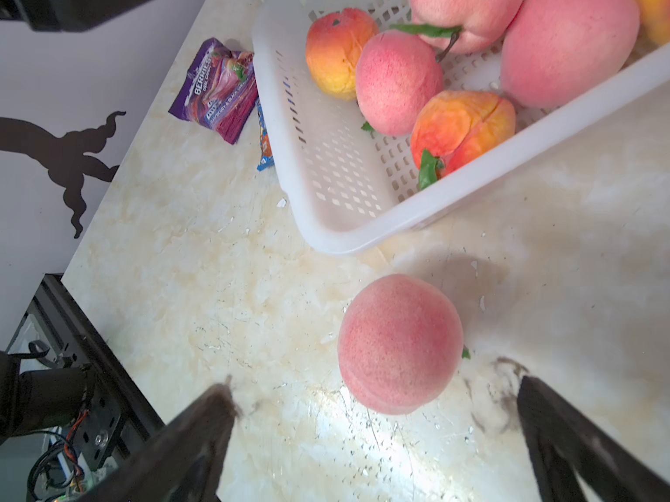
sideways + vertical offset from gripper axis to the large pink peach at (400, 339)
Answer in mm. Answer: right: 13; down: 35
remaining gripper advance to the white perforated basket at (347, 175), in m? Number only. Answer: 0.180
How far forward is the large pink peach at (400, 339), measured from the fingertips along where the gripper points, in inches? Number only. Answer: 2.3
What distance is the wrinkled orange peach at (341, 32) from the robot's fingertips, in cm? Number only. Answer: 27.0
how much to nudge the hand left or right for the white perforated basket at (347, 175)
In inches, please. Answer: left: 1.0
